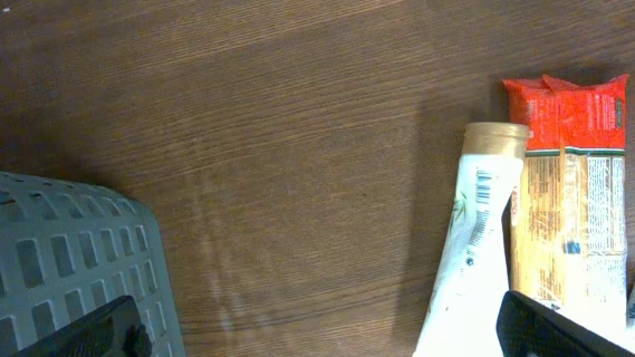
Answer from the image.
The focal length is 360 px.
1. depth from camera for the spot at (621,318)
281 millimetres.
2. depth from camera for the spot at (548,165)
288 millimetres.
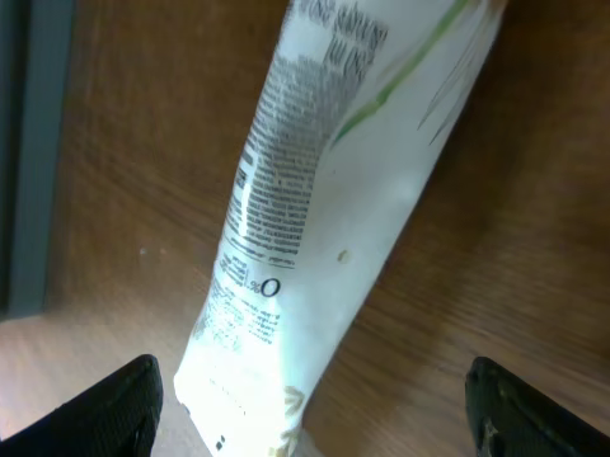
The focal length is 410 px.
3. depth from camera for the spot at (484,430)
84 millimetres.
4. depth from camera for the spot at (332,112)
94 millimetres.
